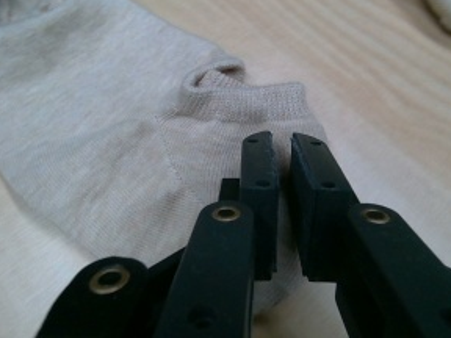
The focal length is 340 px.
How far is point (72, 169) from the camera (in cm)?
9.8
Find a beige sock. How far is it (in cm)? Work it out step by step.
Pixel: (105, 107)
Edges: (8, 184), (182, 31)
Apparent span = sqrt((182 - 8)^2 + (184 - 31)^2) = 232 px
Actual span: about 7.9 cm
Depth = focal length * actual span / apparent span = 340 * 7.9 / 232 = 11.6 cm
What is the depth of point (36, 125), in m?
0.106
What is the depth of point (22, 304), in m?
0.098
